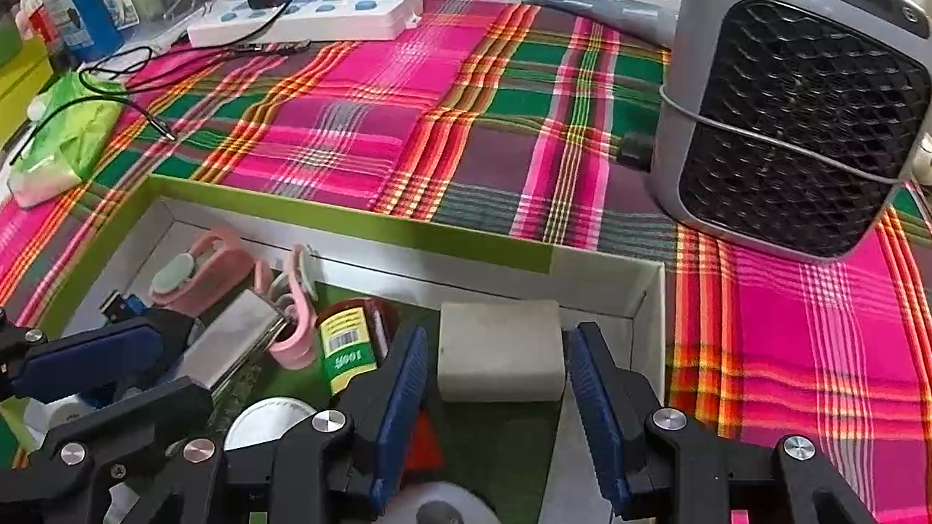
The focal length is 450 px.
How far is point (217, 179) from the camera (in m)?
0.222
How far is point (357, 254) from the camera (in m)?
0.171
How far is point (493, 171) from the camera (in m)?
0.219
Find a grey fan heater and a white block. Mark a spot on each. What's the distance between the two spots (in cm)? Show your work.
Grey fan heater: pixel (794, 129), depth: about 13.3 cm
White block: pixel (500, 350), depth: about 13.3 cm
Gap in the image plane: about 13.0 cm
Depth gap = 13.3 - 13.3 = 0.0 cm
Distance = sqrt(gap in the image plane^2 + depth gap^2) = sqrt(13.0^2 + 0.0^2) = 13.0 cm
